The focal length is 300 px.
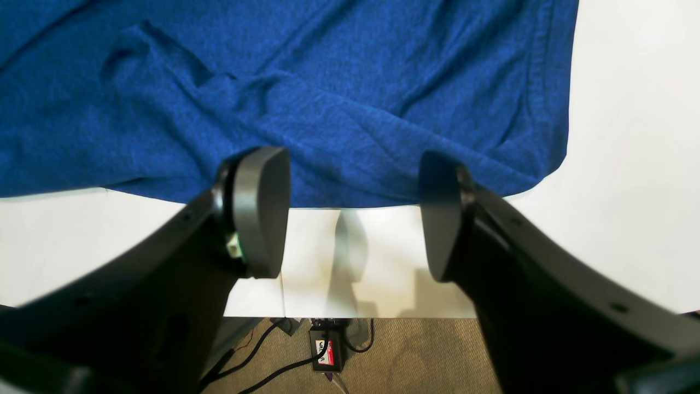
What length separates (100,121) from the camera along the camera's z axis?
213mm

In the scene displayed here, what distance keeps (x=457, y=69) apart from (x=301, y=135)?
0.345 feet

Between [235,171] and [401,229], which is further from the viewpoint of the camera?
[401,229]

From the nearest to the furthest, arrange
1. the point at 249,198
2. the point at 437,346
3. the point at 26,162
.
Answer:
1. the point at 249,198
2. the point at 26,162
3. the point at 437,346

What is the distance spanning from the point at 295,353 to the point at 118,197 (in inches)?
34.57

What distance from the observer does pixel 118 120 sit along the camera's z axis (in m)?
0.211

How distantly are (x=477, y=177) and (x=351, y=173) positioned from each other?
0.074 m

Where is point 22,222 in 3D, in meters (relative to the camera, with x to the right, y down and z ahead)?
(-0.290, 0.022, 0.260)

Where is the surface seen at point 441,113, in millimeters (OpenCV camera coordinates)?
(57, -53, 188)

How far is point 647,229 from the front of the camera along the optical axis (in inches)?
6.77

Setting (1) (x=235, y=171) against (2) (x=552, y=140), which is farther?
(2) (x=552, y=140)

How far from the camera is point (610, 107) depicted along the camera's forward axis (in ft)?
0.565

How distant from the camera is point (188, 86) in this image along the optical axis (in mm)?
196

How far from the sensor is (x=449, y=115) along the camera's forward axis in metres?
0.187

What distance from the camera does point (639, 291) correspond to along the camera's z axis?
17.5 cm

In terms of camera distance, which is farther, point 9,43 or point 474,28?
point 9,43

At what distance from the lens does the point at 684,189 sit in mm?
167

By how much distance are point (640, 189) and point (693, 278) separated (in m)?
0.060

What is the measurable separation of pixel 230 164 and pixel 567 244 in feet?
0.638

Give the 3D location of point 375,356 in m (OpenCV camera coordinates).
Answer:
(0.076, 0.495, 0.932)

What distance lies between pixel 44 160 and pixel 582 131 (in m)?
0.378

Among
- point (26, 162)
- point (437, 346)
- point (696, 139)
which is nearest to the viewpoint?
point (696, 139)

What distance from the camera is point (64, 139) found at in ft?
0.721
